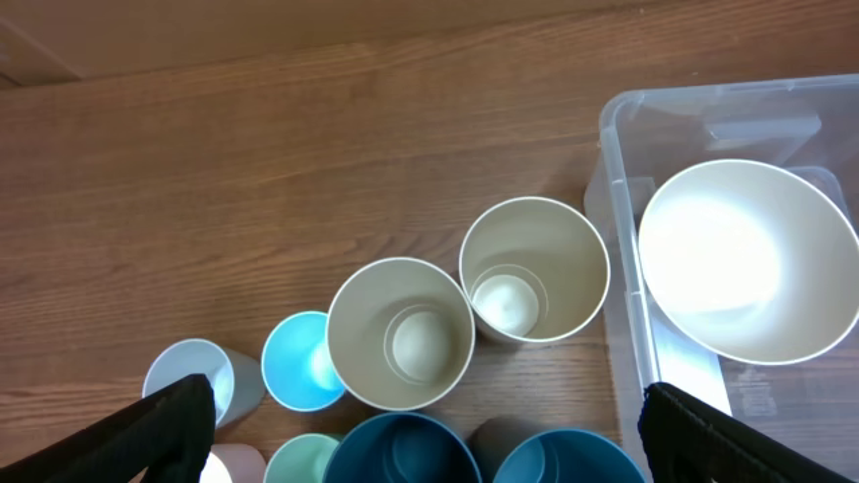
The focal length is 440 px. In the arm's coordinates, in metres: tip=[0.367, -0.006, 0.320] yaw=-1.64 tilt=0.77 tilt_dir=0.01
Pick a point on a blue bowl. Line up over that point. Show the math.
Blue bowl: pixel (299, 376)
Where the gripper would land: (450, 387)
Gap right in the picture: about -0.133 m
Gap up in the picture: about 0.007 m
Picture right, in the arm's axes = (cos(yaw), sin(yaw)) = (cos(-1.64), sin(-1.64)) = (-0.069, -0.998)
Picture up, in the arm's axes = (-sin(yaw), cos(yaw)) = (0.998, -0.069)
Move = gap right * picture right + gap up * picture up = -0.133 * (-0.069, -0.998) + 0.007 * (0.998, -0.069) = (0.016, 0.132) m
New position = tip + move = (0.367, -0.006) + (0.016, 0.132) = (0.383, 0.126) m
Length of the move = sqrt(0.016^2 + 0.132^2) = 0.133 m
Lined up already (within 0.02 m)? 0.133 >= 0.02, so no
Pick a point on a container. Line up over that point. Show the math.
Container: pixel (783, 122)
Where the gripper would land: (450, 387)
Gap right in the picture: about 0.269 m
Gap up in the picture: about 0.203 m
Picture right, in the arm's axes = (cos(yaw), sin(yaw)) = (cos(-1.64), sin(-1.64)) = (-0.069, -0.998)
Picture up, in the arm's axes = (-sin(yaw), cos(yaw)) = (0.998, -0.069)
Move = gap right * picture right + gap up * picture up = 0.269 * (-0.069, -0.998) + 0.203 * (0.998, -0.069) = (0.184, -0.282) m
New position = tip + move = (0.367, -0.006) + (0.184, -0.282) = (0.551, -0.288) m
Length of the move = sqrt(0.184^2 + (-0.282)^2) = 0.337 m
Lined up already (within 0.02 m)? 0.337 >= 0.02, so no
